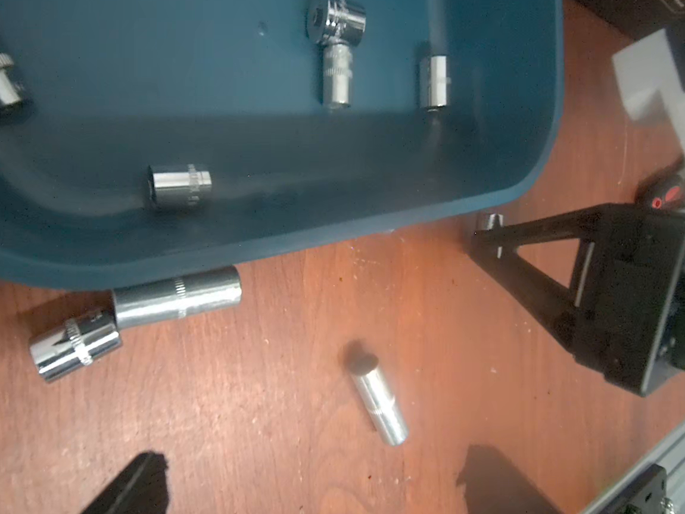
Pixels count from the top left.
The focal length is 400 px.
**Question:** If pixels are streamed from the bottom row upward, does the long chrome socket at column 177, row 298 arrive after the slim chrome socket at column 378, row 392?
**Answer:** Yes.

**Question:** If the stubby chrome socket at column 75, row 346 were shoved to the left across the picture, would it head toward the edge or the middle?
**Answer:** The edge.

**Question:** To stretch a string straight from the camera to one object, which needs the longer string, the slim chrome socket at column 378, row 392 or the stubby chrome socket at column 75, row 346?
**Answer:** The slim chrome socket.

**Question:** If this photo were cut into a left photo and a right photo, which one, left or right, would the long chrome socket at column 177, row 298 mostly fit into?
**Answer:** Left.

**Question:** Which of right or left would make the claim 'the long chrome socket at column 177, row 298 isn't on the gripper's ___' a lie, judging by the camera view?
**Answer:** Left.

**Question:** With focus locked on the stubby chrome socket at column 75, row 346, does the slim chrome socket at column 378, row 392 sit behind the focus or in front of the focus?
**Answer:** Behind the focus.

